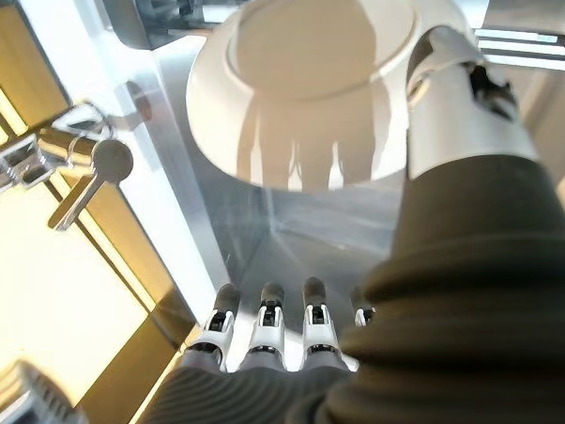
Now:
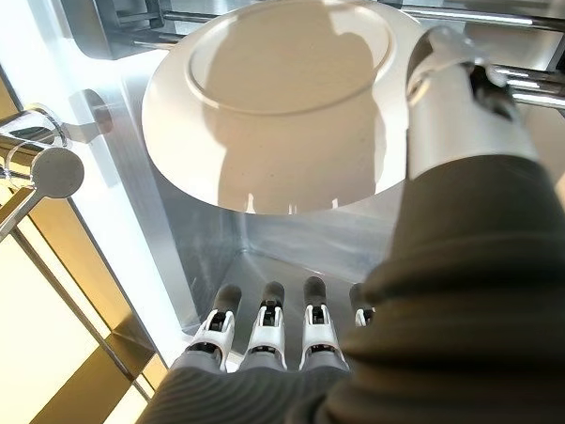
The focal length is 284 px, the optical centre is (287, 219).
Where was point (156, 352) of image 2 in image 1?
[195, 322]
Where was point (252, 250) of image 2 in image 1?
[280, 228]
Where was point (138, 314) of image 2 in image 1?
[178, 288]
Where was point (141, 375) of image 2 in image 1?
[184, 343]
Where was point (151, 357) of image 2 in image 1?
[192, 327]
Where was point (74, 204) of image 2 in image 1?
[119, 188]
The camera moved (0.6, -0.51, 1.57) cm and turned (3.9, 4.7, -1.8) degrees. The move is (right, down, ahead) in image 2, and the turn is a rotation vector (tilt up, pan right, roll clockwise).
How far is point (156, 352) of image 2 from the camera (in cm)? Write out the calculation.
Match in image 1: (195, 322)
Lens distortion: small
Corrected for the turn = (195, 322) rotated by (-3.9, -4.7, 1.8) degrees = (162, 345)
Parallax in y = 345 - 352 = -7 px, too small to triangulate
Depth by eye ~ 53.4 cm
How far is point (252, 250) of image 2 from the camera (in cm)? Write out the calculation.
Match in image 1: (280, 228)
Lens distortion: small
Corrected for the turn = (280, 228) rotated by (-3.9, -4.7, 1.8) degrees = (256, 247)
Parallax in x = 256 - 252 = 4 px, too small to triangulate
Depth by eye ~ 58.5 cm
